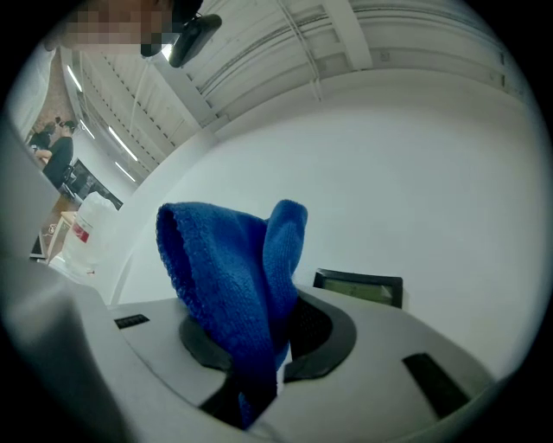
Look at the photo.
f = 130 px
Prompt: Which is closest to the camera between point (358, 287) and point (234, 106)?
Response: point (358, 287)

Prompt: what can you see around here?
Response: blue cloth, gripper, white wall, small screen, white bag, people, ceiling lights

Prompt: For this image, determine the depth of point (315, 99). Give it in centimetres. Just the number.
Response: 63.6

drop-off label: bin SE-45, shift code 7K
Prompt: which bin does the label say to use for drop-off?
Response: the label says bin SE-45.

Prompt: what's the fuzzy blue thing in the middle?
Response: it's a blue cloth, like a small towel.

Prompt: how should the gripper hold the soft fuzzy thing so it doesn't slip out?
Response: pinch a thick fold firmly

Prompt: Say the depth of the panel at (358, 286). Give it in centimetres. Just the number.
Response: 9.0

